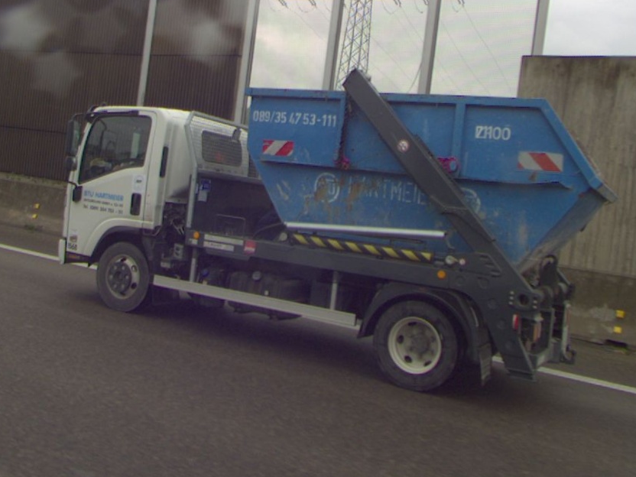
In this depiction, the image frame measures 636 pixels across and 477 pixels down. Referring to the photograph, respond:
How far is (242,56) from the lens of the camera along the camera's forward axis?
52.8 feet

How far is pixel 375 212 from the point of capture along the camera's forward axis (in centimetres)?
704

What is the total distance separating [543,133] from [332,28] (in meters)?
9.44

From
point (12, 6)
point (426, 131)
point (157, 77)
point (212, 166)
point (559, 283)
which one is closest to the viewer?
point (559, 283)

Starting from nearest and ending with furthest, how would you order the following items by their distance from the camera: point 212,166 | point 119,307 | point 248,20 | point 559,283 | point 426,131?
point 559,283 → point 426,131 → point 212,166 → point 119,307 → point 248,20

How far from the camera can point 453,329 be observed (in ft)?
21.4

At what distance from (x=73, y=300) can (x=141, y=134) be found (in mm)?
1966

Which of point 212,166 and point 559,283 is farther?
point 212,166

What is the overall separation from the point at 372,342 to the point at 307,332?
0.74 meters

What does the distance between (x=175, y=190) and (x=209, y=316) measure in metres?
1.54

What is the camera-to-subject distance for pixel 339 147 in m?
7.16

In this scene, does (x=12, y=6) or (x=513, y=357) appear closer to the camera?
(x=513, y=357)

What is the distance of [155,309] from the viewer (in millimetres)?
7981

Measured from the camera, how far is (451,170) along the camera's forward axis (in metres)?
6.72

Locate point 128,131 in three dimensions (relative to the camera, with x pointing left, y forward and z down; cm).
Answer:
(202, 780, -108)

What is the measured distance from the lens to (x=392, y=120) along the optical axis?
6951 millimetres

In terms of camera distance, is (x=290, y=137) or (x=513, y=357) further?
(x=290, y=137)

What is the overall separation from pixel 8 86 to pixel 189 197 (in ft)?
46.2

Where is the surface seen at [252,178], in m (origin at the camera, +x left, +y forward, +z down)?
(0.65, 7.37, -0.57)

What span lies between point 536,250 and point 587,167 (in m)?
0.77

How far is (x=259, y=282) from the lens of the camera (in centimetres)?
742

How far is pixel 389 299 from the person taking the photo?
23.1ft

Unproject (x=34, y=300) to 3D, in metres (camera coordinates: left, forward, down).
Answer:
(3.05, 7.90, 0.64)
